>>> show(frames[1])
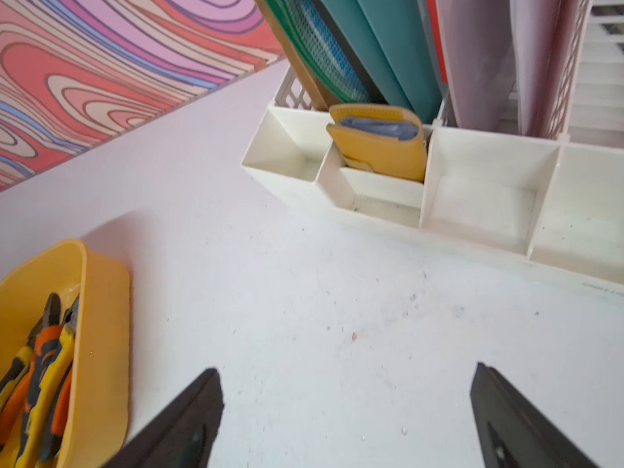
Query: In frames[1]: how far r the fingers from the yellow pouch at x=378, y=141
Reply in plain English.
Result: About 6.1 inches straight-line.
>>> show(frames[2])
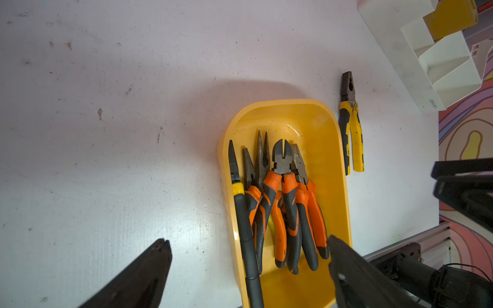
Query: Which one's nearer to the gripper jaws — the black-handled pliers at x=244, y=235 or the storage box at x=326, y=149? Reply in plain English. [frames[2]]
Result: That would be the black-handled pliers.
